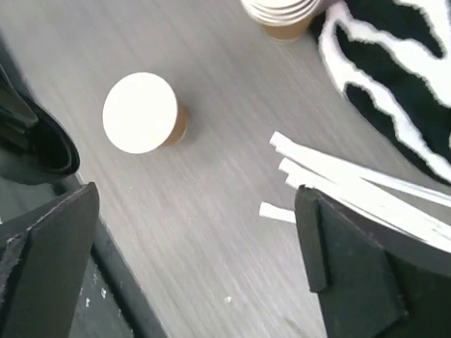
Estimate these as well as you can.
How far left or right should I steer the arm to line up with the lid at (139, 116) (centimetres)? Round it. 7 cm left
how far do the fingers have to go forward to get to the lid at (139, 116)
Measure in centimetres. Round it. 22 cm
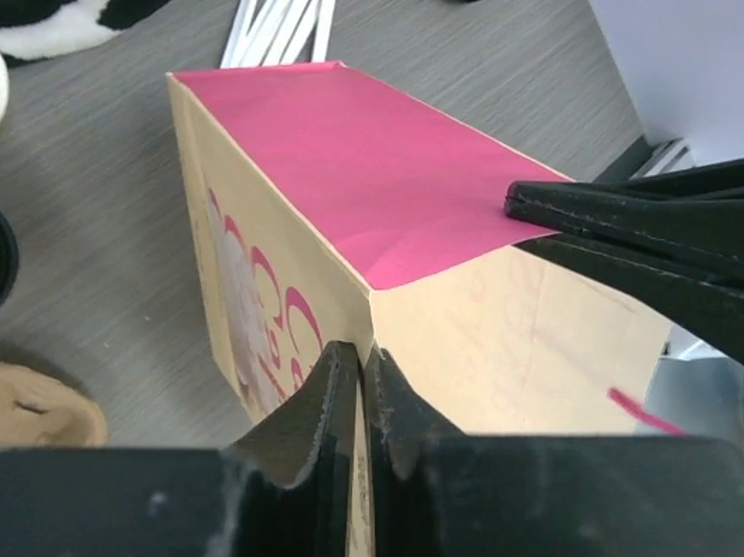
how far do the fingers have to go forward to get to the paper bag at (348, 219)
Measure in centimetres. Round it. 3 cm
